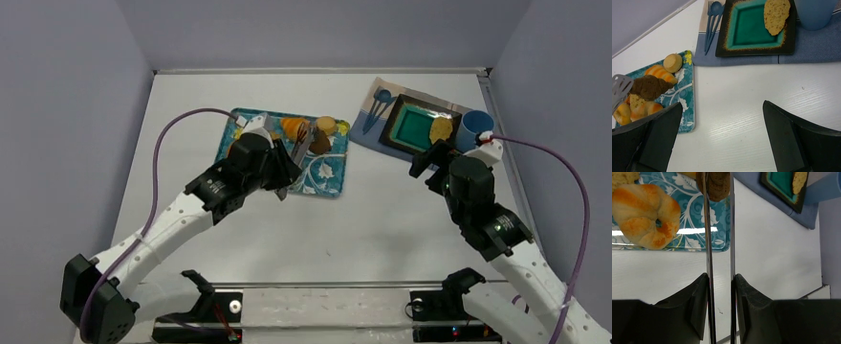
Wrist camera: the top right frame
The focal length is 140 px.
**Is the round roll at column 673, row 61 on the gripper's right or left side? Tell me briefly.**
Going by the photo, left.

**Is the teal square plate at column 755, row 49 positioned less than 400 mm from the arm's fingertips? Return a boolean.**
true

**Work out how far left or right the blue cup at column 814, row 12 is from the claw. [millimetres] Tell me briefly.**
It comes to 173 mm right.

**lateral delta fingertips to the orange striped croissant at column 660, row 73
[millimetres] Tell me briefly.**
Should be 213 mm left.

**Estimate the distance between the fingertips and the seeded bread slice at column 776, row 14. [millimetres] Tell me briefly.**
Roughly 305 mm.

**How far in the gripper's pointing direction does the blue placemat at column 812, row 49 lie beyond the fingertips (millimetres)? Tell me briefly.**
It's 178 mm.

**left or right of the jaws: the blue placemat at column 812, row 49
Tell me briefly.**
Right.

